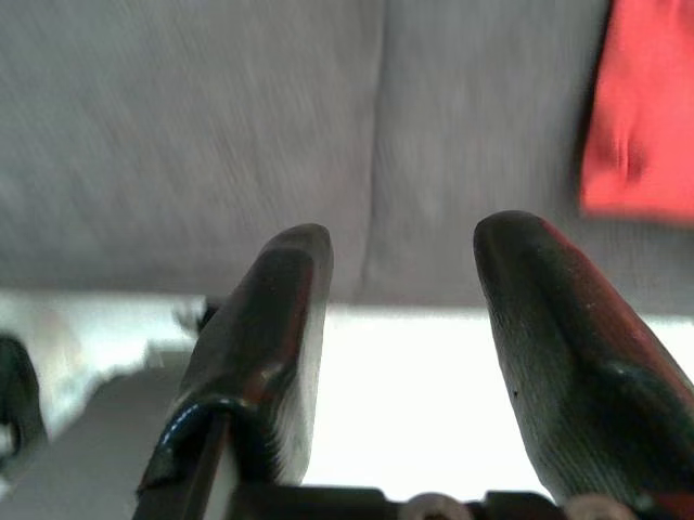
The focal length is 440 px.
**What depth would a depth sensor at the camera report for pixel x=221, y=189?**
~23.8 centimetres.

**What's the camera's distance to pixel x=219, y=186?**
~23.7 centimetres.

**If I'm looking through this camera, how far away is pixel x=574, y=319?**
~6.0 centimetres.

